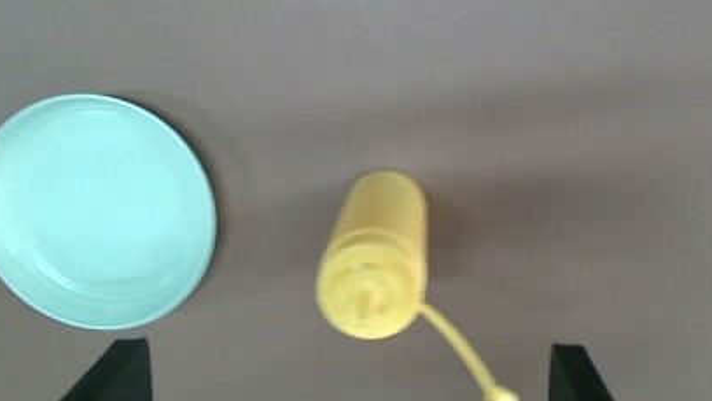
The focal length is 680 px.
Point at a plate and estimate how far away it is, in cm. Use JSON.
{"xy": [95, 223], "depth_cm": 56.8}
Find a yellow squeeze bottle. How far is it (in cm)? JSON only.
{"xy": [371, 282], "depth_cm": 38.9}
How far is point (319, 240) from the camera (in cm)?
56.8
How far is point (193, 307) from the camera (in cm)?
58.4
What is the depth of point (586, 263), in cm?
56.0
